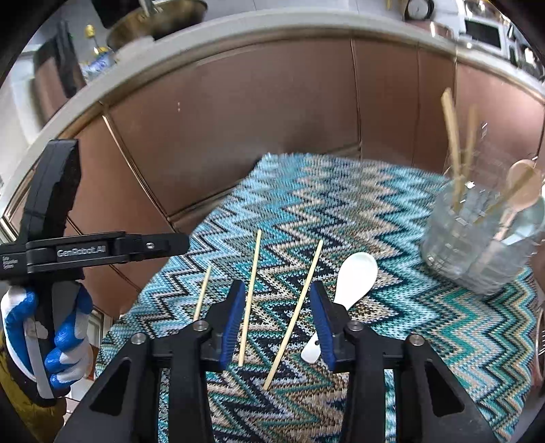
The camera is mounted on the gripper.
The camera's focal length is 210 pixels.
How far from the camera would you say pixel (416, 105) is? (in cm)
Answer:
I'd estimate 50.1 cm.
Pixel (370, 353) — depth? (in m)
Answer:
Somewhere near 0.060 m.
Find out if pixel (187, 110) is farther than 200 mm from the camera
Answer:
Yes
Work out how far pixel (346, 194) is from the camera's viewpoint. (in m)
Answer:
I'd say 0.329 m.
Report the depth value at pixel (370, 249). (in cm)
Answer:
Its depth is about 25.1 cm.
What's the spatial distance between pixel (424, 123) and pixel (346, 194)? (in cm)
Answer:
About 60.4 cm.
